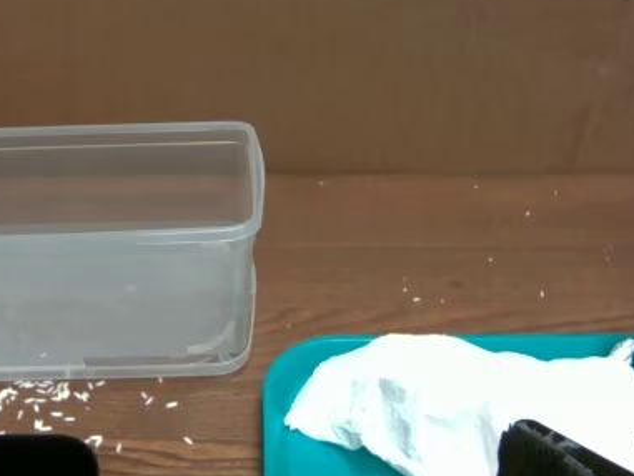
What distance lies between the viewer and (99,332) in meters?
0.313

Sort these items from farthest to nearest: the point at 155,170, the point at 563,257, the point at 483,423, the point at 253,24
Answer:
the point at 253,24 → the point at 563,257 → the point at 155,170 → the point at 483,423

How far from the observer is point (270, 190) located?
576 mm

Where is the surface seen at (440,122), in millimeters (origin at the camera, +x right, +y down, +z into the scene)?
(129, -123, 601)

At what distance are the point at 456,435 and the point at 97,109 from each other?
492 mm

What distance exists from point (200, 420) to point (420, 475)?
0.401ft

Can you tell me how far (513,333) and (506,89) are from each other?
303 millimetres

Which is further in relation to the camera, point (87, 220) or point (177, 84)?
point (177, 84)

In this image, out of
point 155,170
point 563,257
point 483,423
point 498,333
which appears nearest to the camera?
point 483,423

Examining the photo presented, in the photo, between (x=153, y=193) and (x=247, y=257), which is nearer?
(x=247, y=257)

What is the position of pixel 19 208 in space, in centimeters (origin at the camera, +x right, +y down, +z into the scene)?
(-25.8, -2.6, 44.0)

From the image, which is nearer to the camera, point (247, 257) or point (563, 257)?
point (247, 257)

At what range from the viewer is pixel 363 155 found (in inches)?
24.26

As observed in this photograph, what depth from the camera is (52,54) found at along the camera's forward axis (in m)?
0.537

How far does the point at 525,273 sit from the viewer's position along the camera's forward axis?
453 mm

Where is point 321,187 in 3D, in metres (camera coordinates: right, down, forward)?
(0.004, -0.054, 0.588)

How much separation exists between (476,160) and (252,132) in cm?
31.5

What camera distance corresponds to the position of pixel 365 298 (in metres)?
0.414

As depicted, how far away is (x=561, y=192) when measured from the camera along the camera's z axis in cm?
59.6

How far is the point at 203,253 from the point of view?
0.964 ft

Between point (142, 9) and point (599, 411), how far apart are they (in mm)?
503

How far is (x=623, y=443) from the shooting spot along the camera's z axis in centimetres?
25.1

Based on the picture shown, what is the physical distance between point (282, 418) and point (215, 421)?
3.8 centimetres
